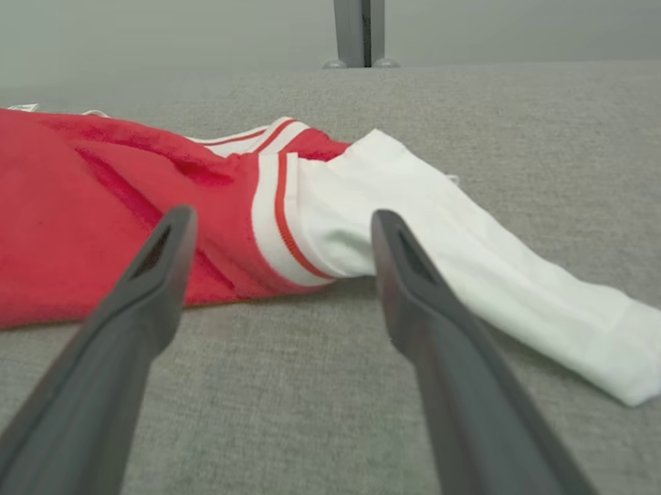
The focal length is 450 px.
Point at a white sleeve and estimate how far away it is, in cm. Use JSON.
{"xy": [596, 330], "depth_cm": 12.6}
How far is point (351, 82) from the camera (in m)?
0.31
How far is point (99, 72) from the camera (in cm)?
73.6
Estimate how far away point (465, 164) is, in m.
0.21
